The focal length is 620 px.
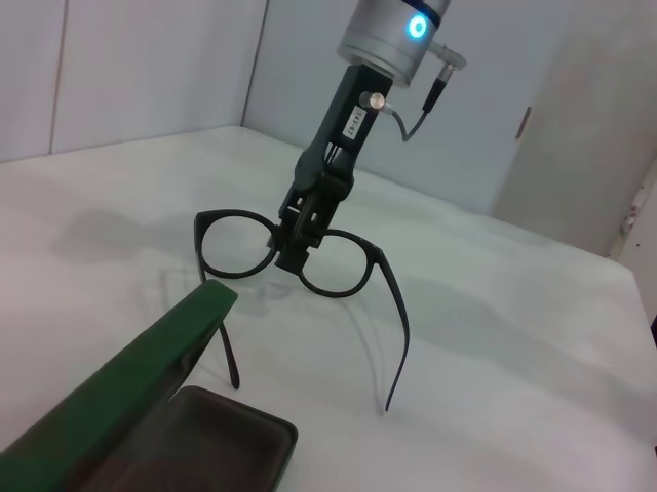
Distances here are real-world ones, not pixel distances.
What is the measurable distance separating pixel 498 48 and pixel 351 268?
415mm

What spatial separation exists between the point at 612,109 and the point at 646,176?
0.207 metres

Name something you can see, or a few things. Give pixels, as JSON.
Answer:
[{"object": "glasses", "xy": [338, 267]}]

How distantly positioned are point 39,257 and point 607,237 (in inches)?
65.32

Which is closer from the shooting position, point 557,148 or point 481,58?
point 481,58

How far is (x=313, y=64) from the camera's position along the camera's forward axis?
2.914 feet

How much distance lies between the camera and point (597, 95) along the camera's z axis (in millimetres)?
1648

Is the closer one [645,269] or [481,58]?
[481,58]

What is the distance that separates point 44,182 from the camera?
548 mm

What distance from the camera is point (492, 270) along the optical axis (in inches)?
26.13

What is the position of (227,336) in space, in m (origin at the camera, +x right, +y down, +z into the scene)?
(-0.060, 0.056, 0.399)

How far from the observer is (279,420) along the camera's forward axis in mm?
326

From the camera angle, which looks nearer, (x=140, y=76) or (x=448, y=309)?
(x=448, y=309)

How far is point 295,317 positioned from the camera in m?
0.453

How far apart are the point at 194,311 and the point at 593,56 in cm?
163.2

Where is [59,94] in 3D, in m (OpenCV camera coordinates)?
(-0.244, -0.144, 0.587)

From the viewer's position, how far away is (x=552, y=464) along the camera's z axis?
1.220ft

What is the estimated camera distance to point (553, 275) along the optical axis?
2.298ft
